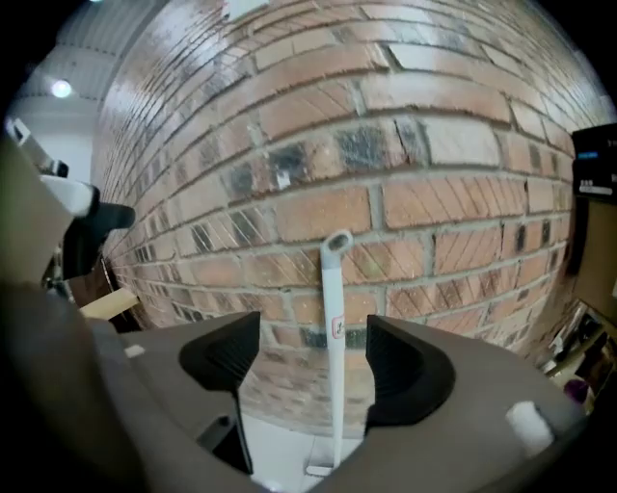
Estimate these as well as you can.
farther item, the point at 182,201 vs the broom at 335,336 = point at 182,201
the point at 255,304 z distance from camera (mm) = 214
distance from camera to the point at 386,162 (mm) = 125
